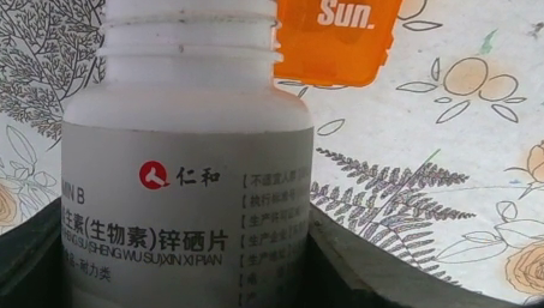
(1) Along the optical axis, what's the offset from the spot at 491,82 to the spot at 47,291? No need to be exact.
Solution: -64 millimetres
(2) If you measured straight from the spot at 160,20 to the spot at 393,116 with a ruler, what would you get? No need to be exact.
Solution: 98 millimetres
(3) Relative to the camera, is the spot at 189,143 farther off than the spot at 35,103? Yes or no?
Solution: No
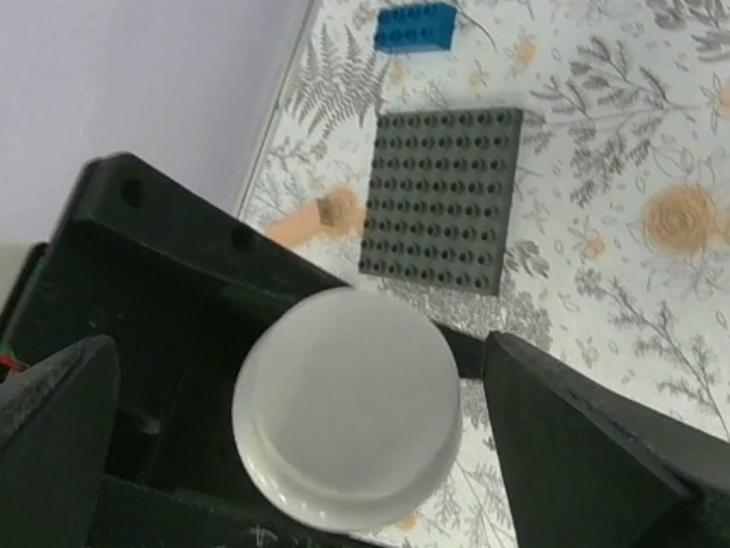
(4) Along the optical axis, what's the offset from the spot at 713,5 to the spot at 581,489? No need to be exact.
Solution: -321 millimetres
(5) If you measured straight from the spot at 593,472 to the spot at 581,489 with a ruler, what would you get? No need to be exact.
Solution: 5 millimetres
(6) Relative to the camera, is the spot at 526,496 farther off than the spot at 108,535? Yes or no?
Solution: No
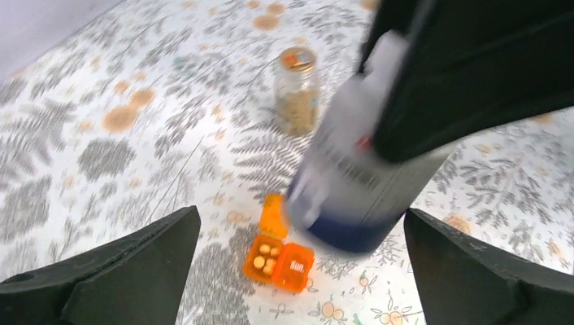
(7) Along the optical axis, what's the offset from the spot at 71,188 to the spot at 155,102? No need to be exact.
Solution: 73 millimetres
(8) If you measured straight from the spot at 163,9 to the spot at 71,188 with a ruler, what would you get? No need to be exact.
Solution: 337 millimetres
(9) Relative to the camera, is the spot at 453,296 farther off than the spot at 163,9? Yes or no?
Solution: No
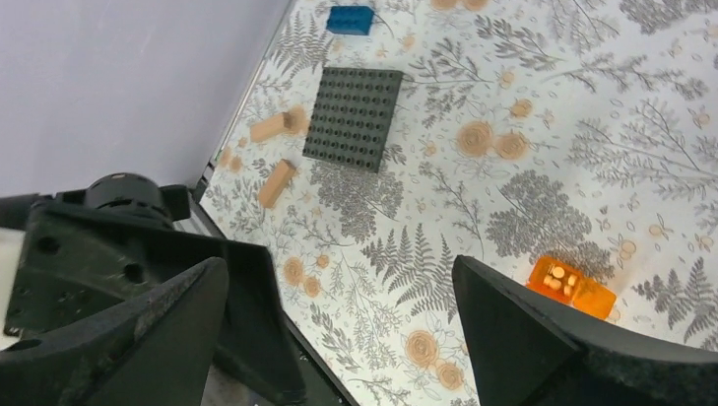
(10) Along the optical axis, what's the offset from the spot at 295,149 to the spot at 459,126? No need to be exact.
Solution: -145 millimetres
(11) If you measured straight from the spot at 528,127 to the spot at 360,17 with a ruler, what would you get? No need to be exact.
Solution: 267 millimetres
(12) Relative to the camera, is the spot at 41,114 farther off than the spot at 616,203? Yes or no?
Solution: Yes
